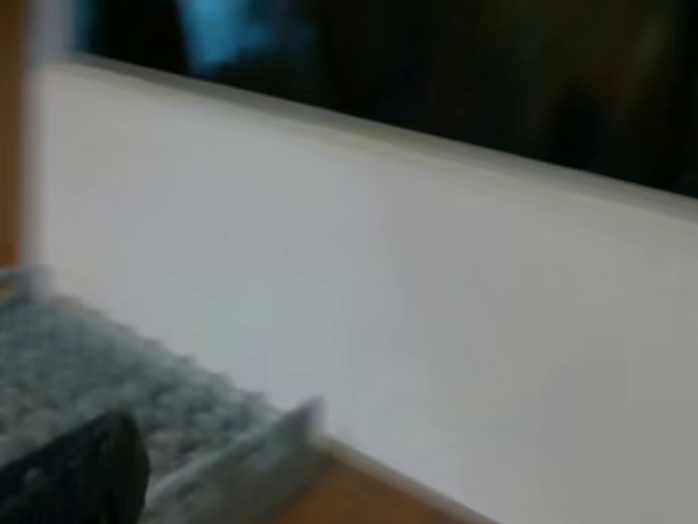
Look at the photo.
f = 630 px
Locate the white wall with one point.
[611, 358]

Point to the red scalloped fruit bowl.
I can't tell, because I don't see any red scalloped fruit bowl.

